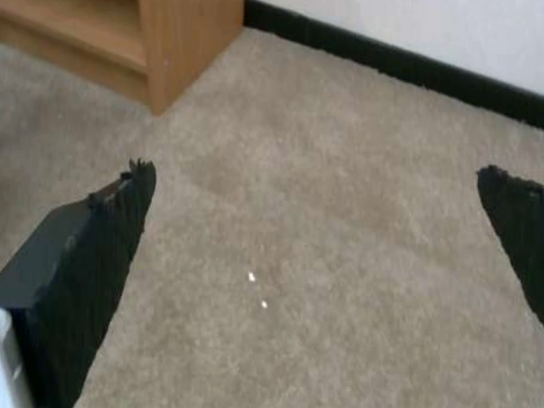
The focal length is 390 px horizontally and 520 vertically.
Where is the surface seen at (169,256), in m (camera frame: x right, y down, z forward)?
(-0.127, 0.048, 0.488)

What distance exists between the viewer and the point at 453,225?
55.4 cm

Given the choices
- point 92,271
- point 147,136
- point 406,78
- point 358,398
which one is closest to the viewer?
point 92,271

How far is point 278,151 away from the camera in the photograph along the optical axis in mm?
625

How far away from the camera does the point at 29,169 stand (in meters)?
0.56

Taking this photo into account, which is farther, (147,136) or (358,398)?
(147,136)

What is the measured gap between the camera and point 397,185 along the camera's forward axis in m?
0.60

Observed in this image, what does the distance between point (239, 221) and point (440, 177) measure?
1.084 ft

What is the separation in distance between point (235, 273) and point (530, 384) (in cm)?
34.4

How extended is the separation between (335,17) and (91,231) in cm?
78.8

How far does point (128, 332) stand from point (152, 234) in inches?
4.31

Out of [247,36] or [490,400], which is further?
[247,36]

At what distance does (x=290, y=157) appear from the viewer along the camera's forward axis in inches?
24.39

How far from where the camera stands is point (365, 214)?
21.82 inches

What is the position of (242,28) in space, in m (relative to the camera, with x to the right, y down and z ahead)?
(-0.066, -0.302, 0.875)

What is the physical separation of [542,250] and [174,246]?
0.45 m

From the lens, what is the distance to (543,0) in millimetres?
620

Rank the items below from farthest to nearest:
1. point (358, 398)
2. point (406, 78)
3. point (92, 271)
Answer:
1. point (406, 78)
2. point (358, 398)
3. point (92, 271)

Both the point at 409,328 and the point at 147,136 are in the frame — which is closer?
the point at 409,328

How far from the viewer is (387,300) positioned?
0.47 metres

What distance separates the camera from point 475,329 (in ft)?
1.49

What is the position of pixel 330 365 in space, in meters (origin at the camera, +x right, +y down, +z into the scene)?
(0.063, 0.129, 0.418)

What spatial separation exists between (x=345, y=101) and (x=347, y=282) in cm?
33.1
